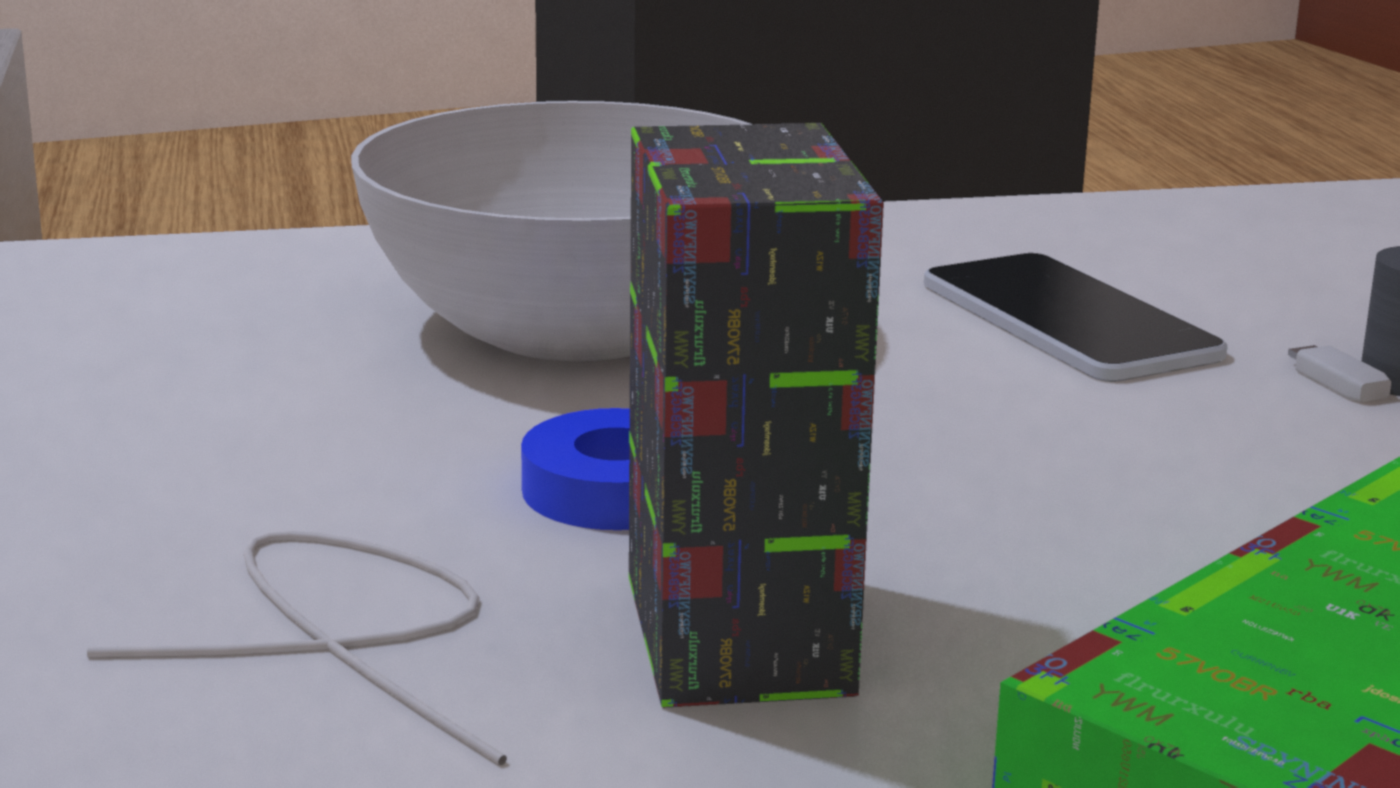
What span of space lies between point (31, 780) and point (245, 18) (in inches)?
139.24

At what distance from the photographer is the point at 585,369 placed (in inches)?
36.34

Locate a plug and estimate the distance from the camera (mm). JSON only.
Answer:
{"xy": [1341, 373], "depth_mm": 906}

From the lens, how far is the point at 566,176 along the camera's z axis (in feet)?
3.39

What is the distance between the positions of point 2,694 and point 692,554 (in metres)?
0.22

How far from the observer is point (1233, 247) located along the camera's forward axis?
1.10m

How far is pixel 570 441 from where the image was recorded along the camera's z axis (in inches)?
31.47

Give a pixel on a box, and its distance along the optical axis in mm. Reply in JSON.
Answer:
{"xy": [750, 409], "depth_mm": 621}

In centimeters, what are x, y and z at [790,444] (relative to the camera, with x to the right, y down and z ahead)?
(2.7, 1.5, 62.7)

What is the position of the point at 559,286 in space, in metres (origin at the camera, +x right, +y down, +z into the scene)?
(-0.057, -0.044, 0.869)

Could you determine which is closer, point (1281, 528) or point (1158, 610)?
point (1158, 610)

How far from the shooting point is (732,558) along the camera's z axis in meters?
0.64

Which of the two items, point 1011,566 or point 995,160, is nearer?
point 1011,566

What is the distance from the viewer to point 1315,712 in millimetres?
549

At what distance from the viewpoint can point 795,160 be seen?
64.1cm

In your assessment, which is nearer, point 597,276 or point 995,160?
point 597,276

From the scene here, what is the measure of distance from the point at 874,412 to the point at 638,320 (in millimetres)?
228

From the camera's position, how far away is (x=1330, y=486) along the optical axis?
2.690 ft

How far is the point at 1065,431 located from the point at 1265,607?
26.7cm
